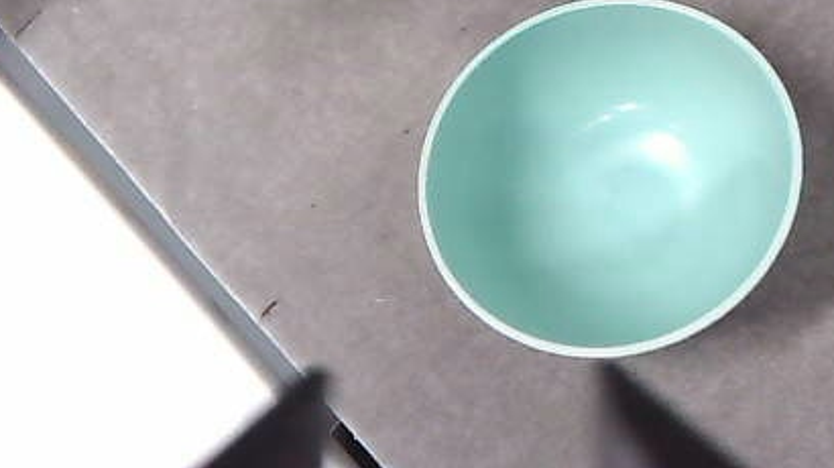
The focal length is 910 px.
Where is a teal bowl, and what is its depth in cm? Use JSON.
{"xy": [611, 167], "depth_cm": 34.4}
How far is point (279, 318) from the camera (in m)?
0.369
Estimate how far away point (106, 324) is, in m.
0.395
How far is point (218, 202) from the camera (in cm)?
39.8
